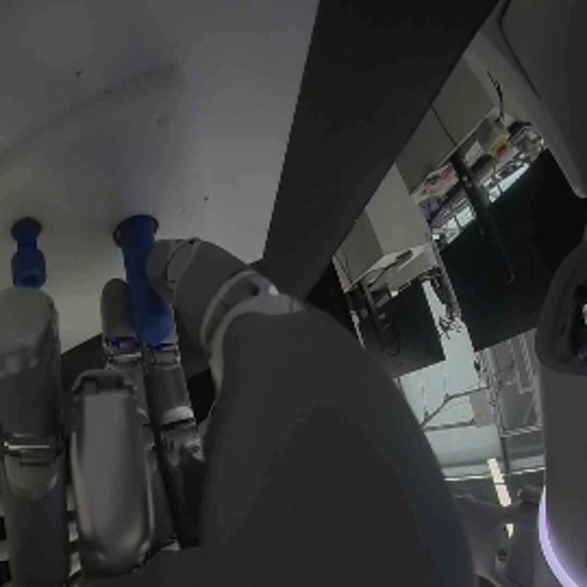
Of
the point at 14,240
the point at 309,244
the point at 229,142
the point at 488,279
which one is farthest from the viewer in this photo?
the point at 488,279

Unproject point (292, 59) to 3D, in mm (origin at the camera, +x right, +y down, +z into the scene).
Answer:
(3, -75, 109)

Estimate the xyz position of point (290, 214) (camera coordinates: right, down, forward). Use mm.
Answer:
(-1, -48, 223)

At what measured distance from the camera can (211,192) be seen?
0.482 ft

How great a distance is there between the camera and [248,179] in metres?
0.158

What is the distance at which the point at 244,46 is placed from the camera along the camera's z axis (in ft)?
0.303

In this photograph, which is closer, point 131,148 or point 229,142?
point 131,148

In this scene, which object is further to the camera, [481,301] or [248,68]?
[481,301]

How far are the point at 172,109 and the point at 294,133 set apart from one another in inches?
2.79

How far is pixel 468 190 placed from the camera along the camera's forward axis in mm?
966

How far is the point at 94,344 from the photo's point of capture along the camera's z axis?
0.215 m

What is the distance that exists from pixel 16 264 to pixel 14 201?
19mm

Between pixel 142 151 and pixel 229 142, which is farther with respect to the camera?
pixel 229 142

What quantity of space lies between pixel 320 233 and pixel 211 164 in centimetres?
16.7

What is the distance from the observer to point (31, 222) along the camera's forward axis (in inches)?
3.23

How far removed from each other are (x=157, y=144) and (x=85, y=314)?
12.4cm

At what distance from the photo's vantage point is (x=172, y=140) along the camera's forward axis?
0.104m

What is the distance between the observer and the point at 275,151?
0.496ft

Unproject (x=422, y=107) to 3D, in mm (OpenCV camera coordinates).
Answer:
(88, -101, 181)

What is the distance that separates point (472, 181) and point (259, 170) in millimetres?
1064

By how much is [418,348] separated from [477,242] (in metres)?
0.704

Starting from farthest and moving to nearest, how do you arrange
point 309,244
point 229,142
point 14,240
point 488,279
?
point 488,279 > point 309,244 > point 229,142 > point 14,240

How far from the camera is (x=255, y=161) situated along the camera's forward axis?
0.149 m
